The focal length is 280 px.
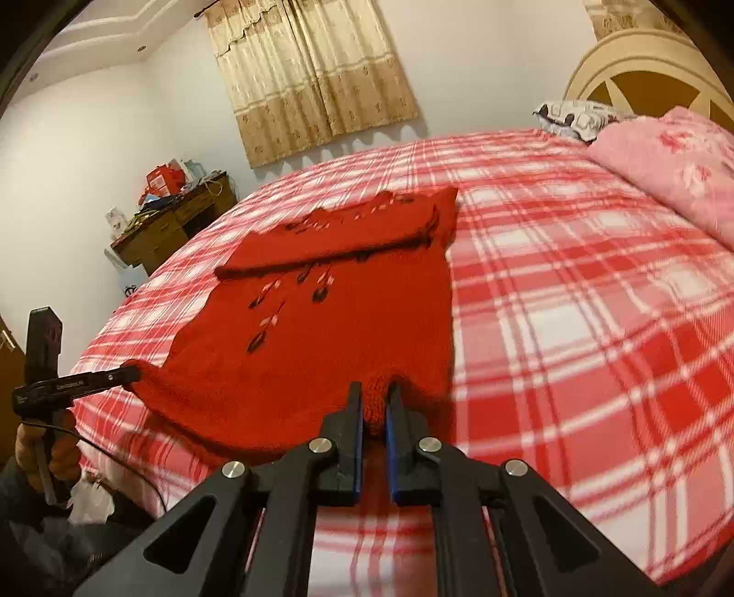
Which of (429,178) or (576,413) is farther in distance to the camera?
(429,178)

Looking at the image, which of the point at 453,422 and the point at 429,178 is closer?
the point at 453,422

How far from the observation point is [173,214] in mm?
1647

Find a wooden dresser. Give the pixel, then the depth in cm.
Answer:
(179, 225), 170.9 cm

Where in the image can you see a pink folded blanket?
(679, 174)

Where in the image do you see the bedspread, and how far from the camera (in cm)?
(573,321), 17.8 cm

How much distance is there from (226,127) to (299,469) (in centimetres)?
288.3

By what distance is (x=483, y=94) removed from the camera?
1519 millimetres

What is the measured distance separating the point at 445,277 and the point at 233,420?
23.1 cm

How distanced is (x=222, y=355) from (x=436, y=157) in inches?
31.40

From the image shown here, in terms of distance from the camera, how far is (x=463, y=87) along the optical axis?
1.52 m

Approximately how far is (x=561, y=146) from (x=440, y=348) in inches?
34.16

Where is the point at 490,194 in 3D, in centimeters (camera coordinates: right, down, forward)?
(20.8, -21.2, 42.7)

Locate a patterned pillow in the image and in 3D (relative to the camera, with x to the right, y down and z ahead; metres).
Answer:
(573, 117), at (0.754, -0.737, 0.639)

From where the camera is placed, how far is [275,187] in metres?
1.18

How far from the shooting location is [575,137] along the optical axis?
0.64 m

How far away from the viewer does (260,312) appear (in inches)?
12.69

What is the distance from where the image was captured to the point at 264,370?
0.24 metres

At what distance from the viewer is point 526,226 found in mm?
316

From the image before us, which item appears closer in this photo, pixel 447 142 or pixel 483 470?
pixel 483 470

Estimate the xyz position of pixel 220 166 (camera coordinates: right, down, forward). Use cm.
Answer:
(-145.6, -145.5, 219.8)
